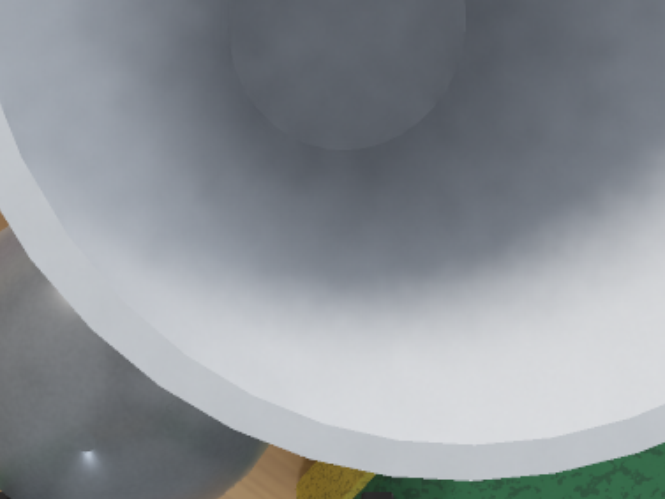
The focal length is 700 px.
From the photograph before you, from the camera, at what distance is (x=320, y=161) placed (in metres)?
0.123

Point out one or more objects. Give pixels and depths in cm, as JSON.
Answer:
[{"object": "ball", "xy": [73, 409], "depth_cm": 8.7}, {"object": "cup", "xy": [411, 145], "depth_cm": 12.6}]

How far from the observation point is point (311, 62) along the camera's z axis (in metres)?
0.130

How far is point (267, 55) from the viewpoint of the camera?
129 millimetres

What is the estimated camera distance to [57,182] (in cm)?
4.6

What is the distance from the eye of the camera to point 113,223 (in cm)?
5.1

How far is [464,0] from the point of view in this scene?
13.0cm

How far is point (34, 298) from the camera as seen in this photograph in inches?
3.53

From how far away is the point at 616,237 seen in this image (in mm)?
71
